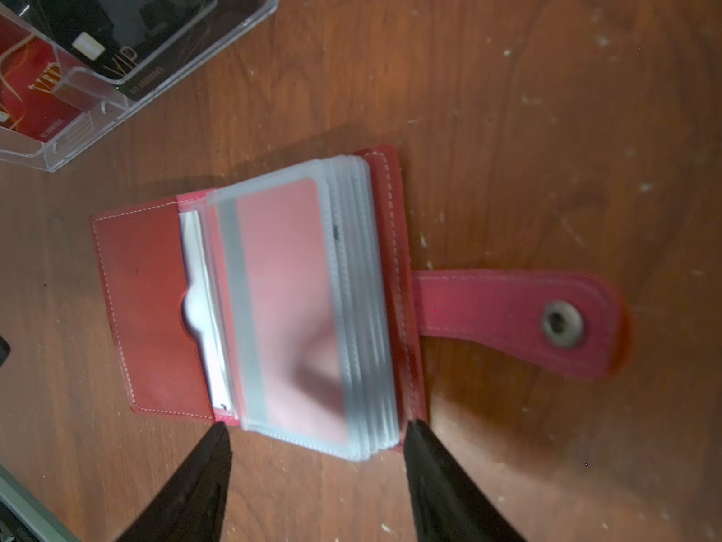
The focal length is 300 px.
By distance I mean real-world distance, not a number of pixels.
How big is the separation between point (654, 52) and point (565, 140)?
0.024m

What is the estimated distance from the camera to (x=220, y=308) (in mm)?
123

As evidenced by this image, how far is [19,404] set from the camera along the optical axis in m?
0.257

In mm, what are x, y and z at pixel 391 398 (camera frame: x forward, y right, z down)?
(109, 10, 41)

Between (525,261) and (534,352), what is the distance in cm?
2.7

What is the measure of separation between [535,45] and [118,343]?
209mm

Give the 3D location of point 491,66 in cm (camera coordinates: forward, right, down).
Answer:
(9.5, 3.8, -5.7)

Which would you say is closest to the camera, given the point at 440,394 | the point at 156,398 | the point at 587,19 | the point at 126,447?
the point at 587,19

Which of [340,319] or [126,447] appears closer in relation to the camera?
[340,319]

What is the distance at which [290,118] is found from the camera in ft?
0.388

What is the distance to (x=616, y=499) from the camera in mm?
102

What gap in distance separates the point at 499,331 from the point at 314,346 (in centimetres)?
5.8

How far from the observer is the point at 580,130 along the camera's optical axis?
0.092 m

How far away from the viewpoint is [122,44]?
0.373 feet

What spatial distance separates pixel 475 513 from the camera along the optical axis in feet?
0.214

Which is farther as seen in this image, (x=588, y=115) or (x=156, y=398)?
(x=156, y=398)

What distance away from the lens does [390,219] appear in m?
0.104
